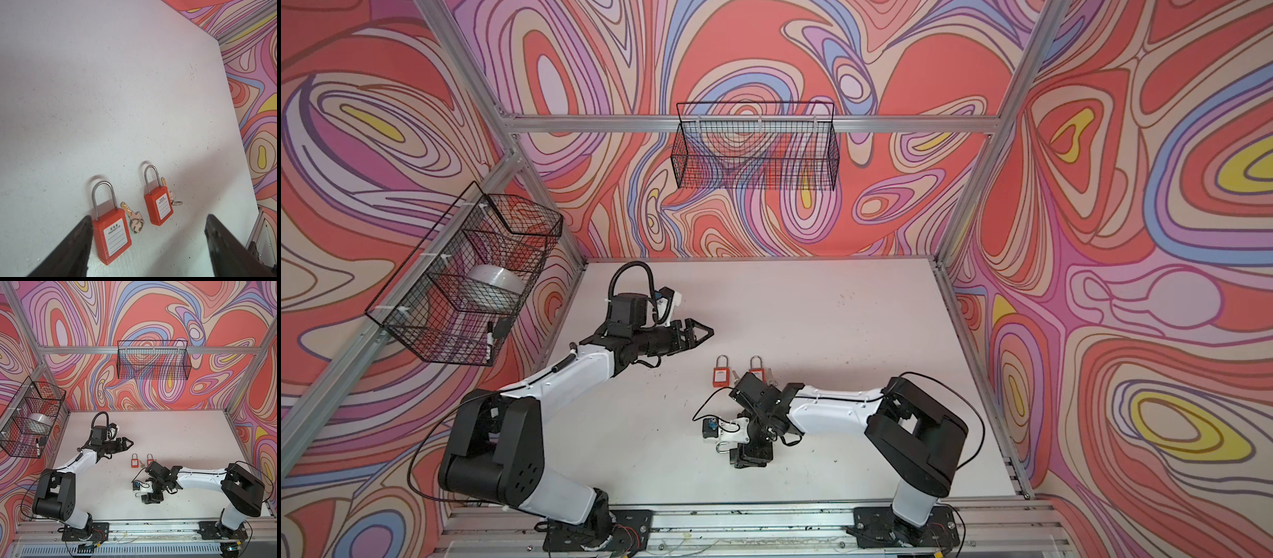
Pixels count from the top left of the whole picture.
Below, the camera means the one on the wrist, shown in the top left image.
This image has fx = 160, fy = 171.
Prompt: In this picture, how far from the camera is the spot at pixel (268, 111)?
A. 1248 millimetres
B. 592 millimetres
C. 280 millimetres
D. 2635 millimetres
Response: B. 592 millimetres

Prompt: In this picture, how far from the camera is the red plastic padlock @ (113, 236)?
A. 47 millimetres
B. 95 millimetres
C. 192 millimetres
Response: C. 192 millimetres

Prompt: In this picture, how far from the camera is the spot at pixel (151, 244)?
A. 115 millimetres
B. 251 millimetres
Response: B. 251 millimetres

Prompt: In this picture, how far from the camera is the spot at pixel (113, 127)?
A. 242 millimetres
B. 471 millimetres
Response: A. 242 millimetres

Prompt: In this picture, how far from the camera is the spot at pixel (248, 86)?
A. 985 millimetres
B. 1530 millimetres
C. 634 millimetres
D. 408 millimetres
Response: C. 634 millimetres

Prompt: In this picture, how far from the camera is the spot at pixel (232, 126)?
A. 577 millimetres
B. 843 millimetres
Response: A. 577 millimetres

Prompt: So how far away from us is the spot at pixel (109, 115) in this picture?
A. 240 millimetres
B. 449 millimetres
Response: A. 240 millimetres

